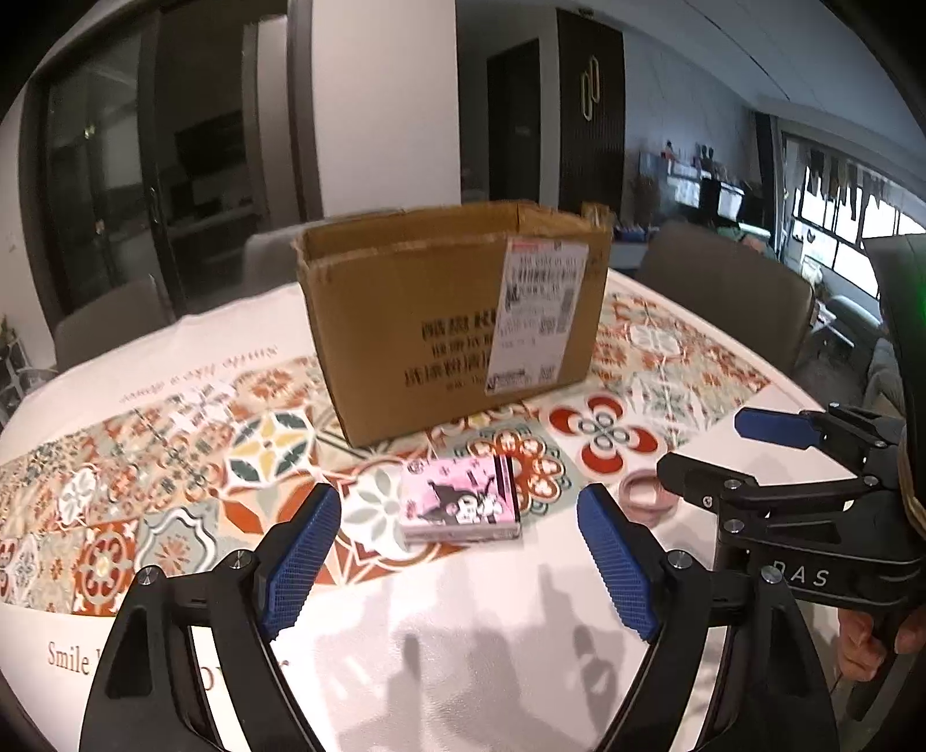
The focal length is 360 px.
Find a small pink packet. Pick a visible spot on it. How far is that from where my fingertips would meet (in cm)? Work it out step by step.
Where the fingertips would meet: at (458, 486), depth ≈ 13.1 cm
Small pink packet: at (467, 497), depth ≈ 20.5 cm
Forward = object depth - fingertip depth = 20.5 - 13.1 = 7.4 cm
Right of the fingertips ≈ 0.6 cm
Down from the fingertips ≈ 2.7 cm
Straight-line distance = √(forward² + right² + down²) = √(7.4² + 0.6² + 2.7²) = 7.9 cm
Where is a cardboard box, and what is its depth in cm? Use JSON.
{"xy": [403, 291], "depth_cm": 21.1}
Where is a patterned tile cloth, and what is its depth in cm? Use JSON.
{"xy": [181, 481], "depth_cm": 24.0}
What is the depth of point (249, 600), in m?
0.060
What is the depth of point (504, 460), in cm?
22.7
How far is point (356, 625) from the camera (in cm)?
16.5
